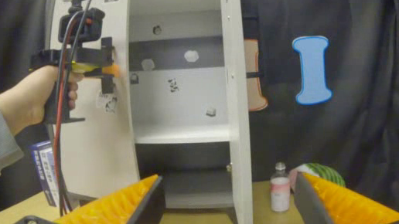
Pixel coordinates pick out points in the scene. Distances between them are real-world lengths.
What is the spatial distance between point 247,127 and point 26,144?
39.07 inches

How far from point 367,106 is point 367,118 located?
62mm

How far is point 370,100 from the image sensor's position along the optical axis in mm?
910

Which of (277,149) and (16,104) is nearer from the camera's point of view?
(16,104)

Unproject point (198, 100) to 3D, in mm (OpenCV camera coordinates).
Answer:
(-2, -44, 879)

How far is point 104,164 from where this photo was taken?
0.623 metres

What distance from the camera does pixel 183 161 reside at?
989 millimetres

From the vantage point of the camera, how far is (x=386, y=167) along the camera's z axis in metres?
0.934

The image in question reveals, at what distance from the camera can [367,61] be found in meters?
0.841

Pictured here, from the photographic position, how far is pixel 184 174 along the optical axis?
925 mm

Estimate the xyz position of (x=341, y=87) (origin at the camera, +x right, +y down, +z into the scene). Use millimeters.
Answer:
(596, -104, 912)

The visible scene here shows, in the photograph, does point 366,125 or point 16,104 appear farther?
point 366,125

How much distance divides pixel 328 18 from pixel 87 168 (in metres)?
1.081

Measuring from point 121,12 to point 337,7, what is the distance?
876 millimetres

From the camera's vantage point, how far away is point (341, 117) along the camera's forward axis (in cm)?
92.5

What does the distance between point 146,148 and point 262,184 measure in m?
0.527

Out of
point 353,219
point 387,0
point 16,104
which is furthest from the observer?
point 387,0

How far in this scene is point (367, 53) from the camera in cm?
83.5

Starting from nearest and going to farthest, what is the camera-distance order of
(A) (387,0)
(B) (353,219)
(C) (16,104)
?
(B) (353,219), (C) (16,104), (A) (387,0)

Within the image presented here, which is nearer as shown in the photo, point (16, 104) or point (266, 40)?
point (16, 104)

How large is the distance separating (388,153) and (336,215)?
3.872 feet

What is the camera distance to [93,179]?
0.634 meters

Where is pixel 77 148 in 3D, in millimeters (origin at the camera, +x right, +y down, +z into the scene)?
(-337, 125, 624)
